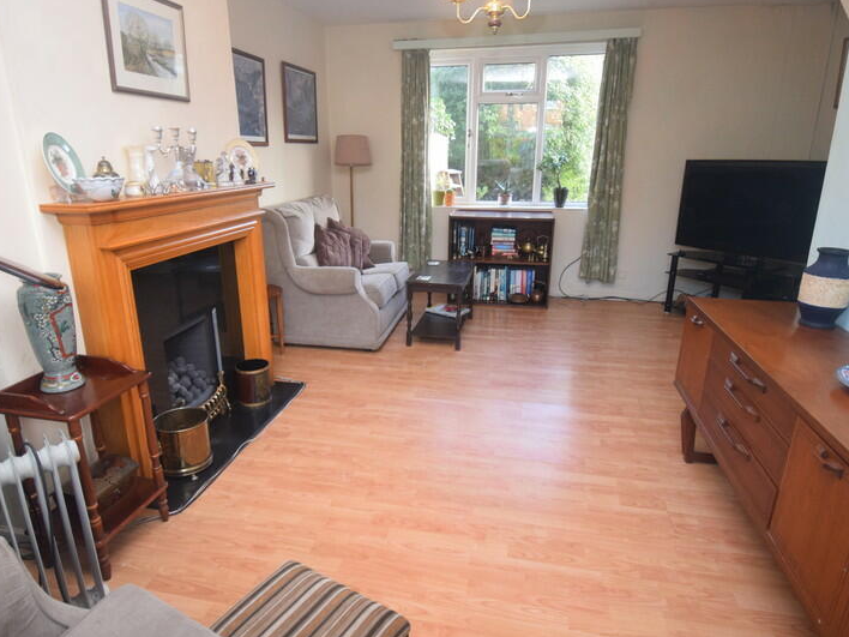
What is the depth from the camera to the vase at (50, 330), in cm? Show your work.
Edge pixels: (43, 286), (58, 394)
True size across the view ≈ 36.6 cm
Size in the image = √((58 - 43)² + (394 - 286)²) = 109 px
Focal length ≈ 510 px
Depth = focal length · true size / size in the image = 510 · 36.6 / 109 = 171.2 cm
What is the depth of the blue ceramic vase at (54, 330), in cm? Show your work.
Edge pixels: (42, 285), (61, 393)
True size across the view ≈ 36.7 cm
Size in the image = √((61 - 42)² + (393 - 285)²) = 110 px
Depth = focal length · true size / size in the image = 510 · 36.7 / 110 = 170.2 cm
